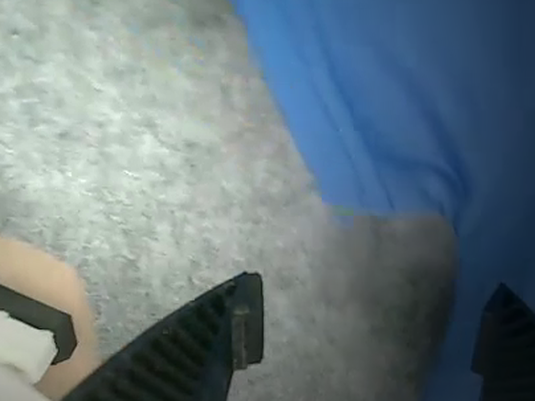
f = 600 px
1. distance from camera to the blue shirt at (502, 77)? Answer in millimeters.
161mm.
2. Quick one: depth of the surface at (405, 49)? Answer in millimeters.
159mm.
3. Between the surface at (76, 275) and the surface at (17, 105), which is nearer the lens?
The surface at (17, 105).
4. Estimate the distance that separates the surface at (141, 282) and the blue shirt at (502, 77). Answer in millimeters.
126mm.
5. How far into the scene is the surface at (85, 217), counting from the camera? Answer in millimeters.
187mm.
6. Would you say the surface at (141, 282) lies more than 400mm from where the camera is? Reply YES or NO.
NO.
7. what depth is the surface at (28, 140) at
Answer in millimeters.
174mm.
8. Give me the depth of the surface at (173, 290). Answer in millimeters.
199mm.
